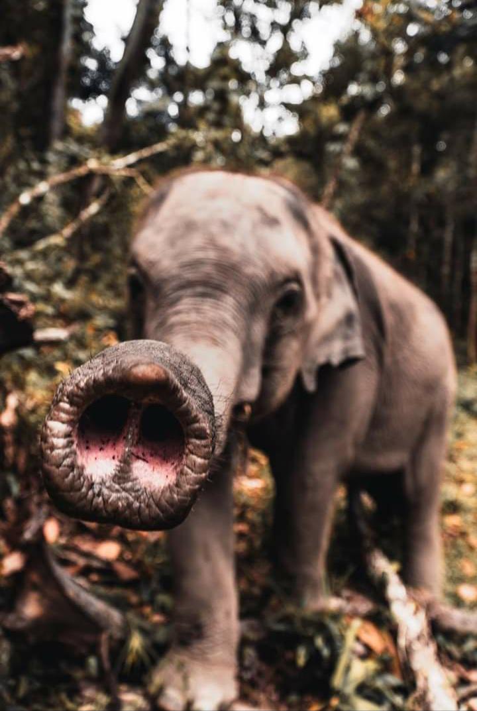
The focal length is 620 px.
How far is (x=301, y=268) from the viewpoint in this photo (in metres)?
2.04

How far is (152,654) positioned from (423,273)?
1257 cm

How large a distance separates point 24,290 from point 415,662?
3.01 metres

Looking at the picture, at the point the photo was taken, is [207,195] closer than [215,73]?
Yes

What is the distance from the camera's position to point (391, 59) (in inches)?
221

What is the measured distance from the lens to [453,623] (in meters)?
2.79

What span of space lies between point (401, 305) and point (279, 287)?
56.3 inches

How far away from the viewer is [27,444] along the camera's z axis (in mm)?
2281

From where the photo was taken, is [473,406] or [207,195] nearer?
[207,195]

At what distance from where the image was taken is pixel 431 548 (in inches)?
127

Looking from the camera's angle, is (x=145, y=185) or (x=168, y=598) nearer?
(x=168, y=598)

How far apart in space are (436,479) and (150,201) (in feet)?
6.97

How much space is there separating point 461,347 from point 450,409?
8.94 m

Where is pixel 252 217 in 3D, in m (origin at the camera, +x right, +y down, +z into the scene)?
(0.04, -0.44, 1.98)

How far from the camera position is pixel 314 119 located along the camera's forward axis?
755 cm

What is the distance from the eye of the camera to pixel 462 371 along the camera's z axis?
10281 millimetres

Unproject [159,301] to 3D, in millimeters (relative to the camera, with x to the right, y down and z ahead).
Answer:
(-224, -154, 1760)

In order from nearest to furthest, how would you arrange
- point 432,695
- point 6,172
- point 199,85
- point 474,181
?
point 432,695, point 6,172, point 199,85, point 474,181

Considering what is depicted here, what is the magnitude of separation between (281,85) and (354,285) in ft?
15.4

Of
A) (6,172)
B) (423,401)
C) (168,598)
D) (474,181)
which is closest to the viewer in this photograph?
(168,598)

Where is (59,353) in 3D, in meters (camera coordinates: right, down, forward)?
(-1.23, -0.01, 4.27)

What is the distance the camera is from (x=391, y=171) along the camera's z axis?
12469 mm

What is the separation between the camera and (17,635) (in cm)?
201
